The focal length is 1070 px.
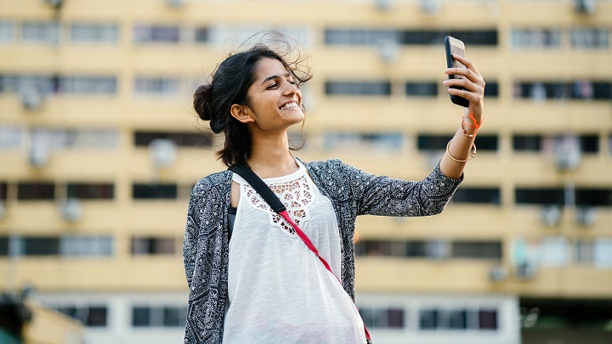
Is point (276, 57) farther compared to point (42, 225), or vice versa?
point (42, 225)

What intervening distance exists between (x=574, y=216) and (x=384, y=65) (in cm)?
957

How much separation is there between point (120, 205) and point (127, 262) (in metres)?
2.33

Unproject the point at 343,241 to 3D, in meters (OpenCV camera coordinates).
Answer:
(0.14, 0.25, 3.87)

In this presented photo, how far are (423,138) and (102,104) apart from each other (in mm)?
12927

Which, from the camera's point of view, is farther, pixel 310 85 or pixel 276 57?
pixel 310 85

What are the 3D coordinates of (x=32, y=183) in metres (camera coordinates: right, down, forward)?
(-10.80, 0.44, 42.28)

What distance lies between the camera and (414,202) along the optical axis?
3.80 metres

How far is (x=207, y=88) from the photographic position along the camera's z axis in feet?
13.9

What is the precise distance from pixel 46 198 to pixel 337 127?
11850mm

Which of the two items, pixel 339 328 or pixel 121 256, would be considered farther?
pixel 121 256

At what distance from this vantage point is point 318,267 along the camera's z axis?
12.2ft

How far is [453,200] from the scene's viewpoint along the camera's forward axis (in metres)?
42.2

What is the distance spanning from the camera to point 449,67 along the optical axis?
3707 millimetres

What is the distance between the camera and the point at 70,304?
4172cm

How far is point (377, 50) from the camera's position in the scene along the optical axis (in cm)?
4288

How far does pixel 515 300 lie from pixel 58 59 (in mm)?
20362

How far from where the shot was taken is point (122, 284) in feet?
136

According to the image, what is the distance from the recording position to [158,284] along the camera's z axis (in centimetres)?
4150

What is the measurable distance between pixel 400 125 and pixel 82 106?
41.9 ft

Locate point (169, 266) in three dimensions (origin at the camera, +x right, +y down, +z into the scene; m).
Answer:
(-5.32, 3.68, 41.75)
